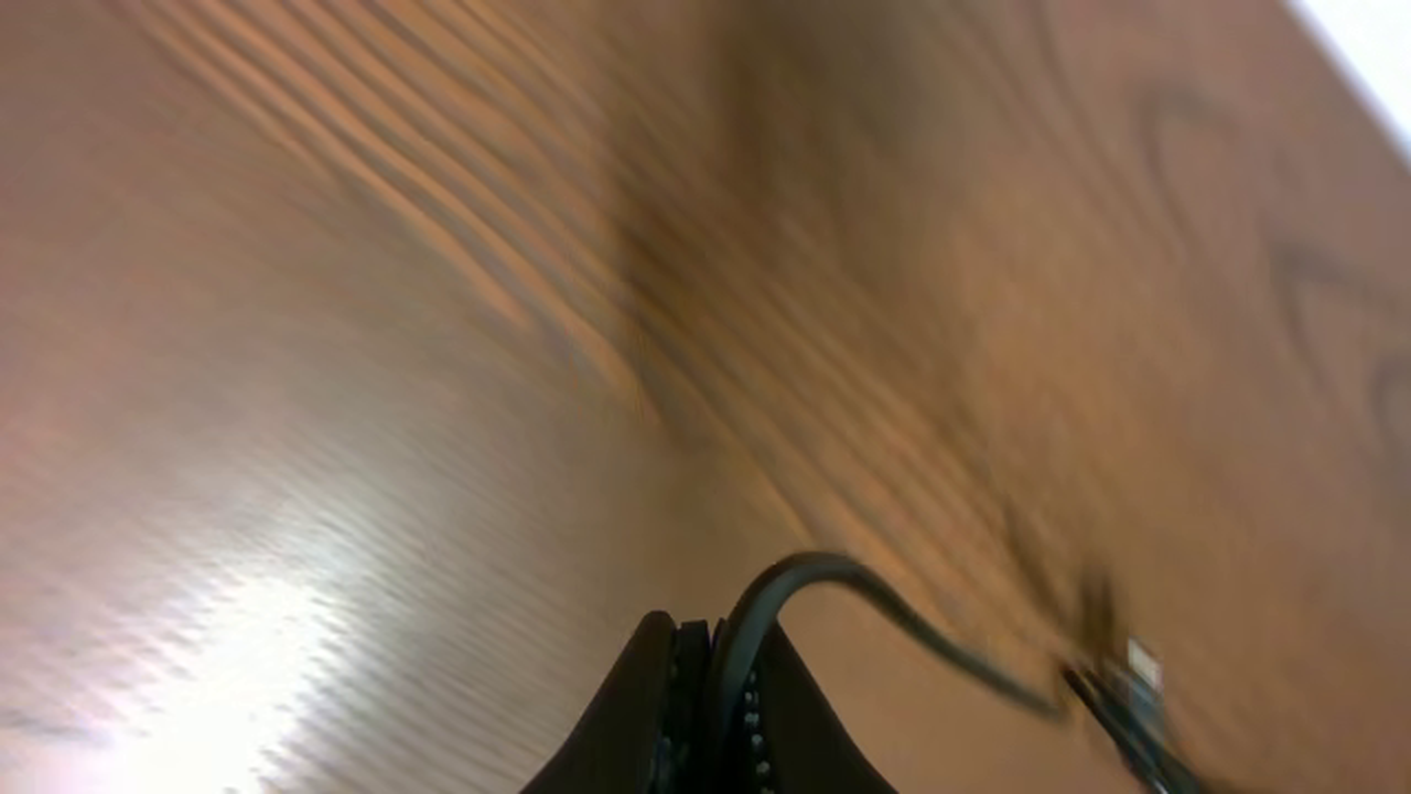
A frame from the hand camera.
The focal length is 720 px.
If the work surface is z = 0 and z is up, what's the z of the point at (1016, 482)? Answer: approximately 0 mm
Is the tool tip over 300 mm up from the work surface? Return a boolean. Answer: false
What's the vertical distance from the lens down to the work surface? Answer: approximately 261 mm
